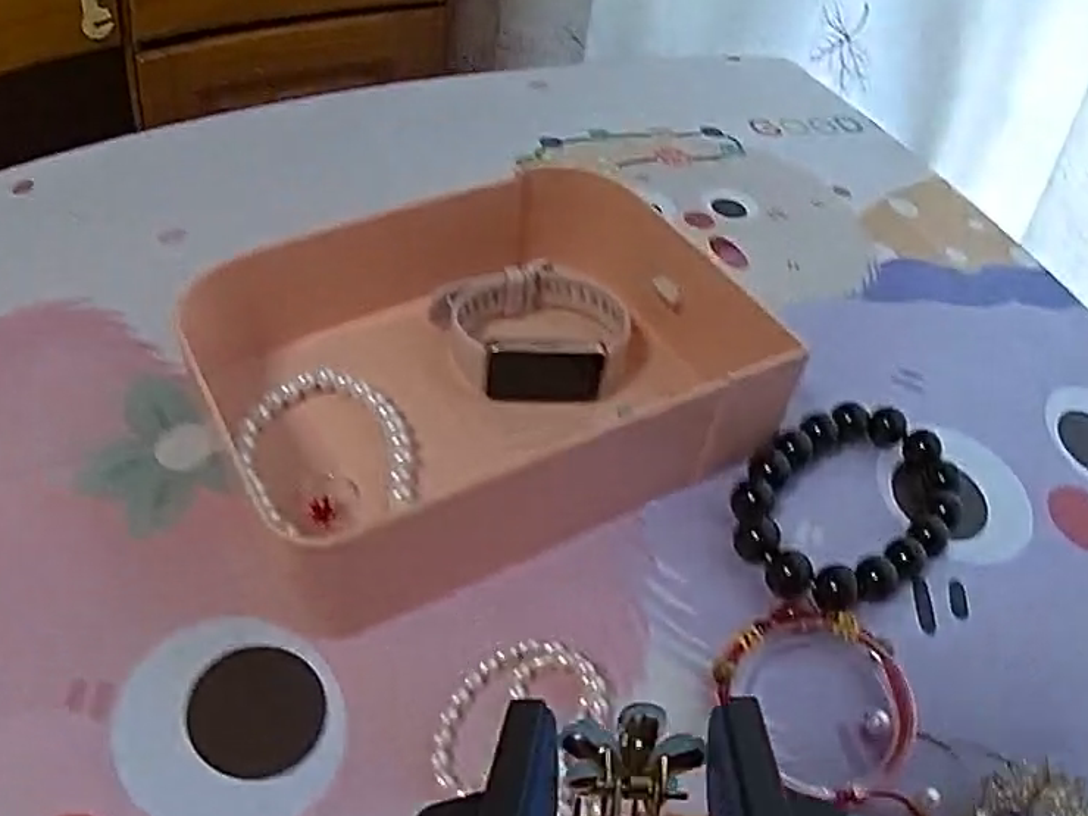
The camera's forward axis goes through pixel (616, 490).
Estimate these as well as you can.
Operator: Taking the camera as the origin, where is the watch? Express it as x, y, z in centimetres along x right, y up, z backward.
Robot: (-3.9, 4.7, -30.4)
